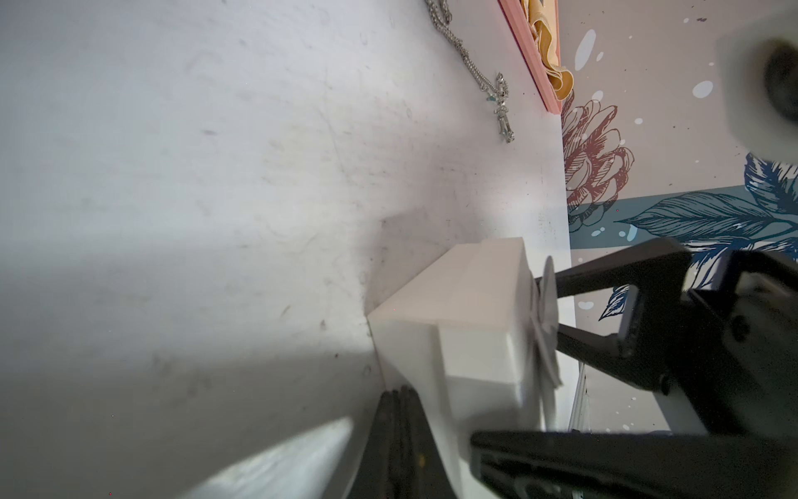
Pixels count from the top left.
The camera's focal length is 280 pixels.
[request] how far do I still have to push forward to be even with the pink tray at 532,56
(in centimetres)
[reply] 28.2 cm.
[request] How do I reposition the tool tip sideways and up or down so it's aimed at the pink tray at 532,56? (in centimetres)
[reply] 14.2 cm to the right; 11.9 cm up.
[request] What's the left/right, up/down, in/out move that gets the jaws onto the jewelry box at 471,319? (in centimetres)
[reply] 2.0 cm to the right; 3.6 cm up; 0.2 cm back.
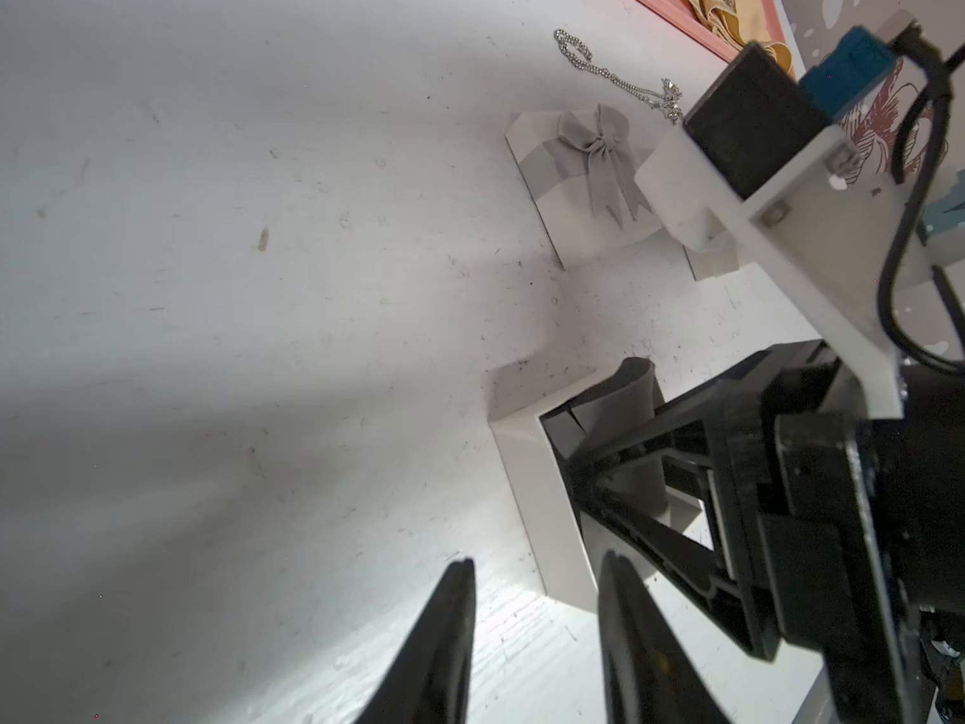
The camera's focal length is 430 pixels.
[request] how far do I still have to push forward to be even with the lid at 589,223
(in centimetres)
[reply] 15.3 cm.
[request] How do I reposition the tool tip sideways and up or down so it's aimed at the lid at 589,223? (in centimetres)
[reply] 2.6 cm to the right; 3.6 cm up.
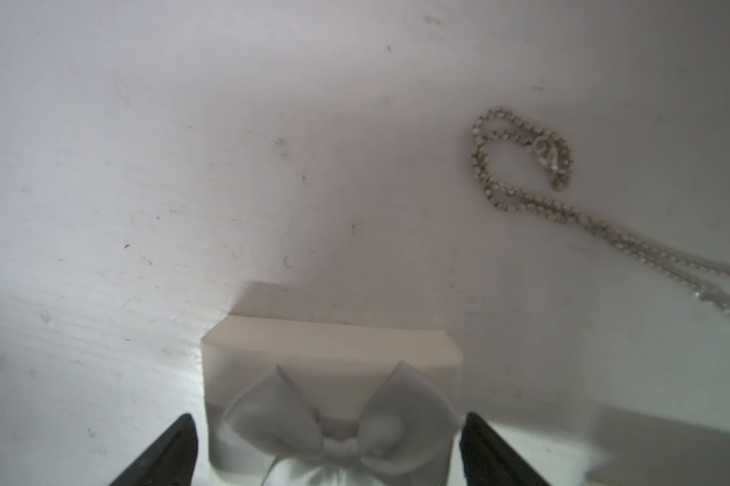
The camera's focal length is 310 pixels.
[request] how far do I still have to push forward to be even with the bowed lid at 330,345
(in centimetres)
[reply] 0.8 cm.
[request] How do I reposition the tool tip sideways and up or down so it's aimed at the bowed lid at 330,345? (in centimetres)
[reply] 0.0 cm to the left; 2.4 cm up.
